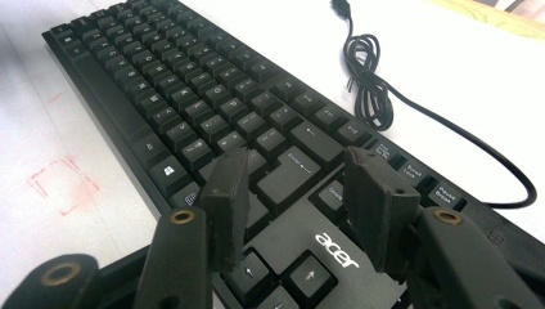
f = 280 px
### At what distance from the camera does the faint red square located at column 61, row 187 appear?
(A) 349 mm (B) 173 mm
(B) 173 mm

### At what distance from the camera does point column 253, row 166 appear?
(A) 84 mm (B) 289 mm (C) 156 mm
(C) 156 mm

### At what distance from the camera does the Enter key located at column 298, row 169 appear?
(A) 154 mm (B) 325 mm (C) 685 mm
(A) 154 mm

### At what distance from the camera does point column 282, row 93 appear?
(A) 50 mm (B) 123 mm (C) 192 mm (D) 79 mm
(C) 192 mm

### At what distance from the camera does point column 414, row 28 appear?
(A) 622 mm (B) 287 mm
(B) 287 mm

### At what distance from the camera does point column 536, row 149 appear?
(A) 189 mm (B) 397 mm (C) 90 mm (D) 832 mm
(A) 189 mm

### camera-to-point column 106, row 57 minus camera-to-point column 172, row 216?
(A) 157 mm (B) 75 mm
(A) 157 mm

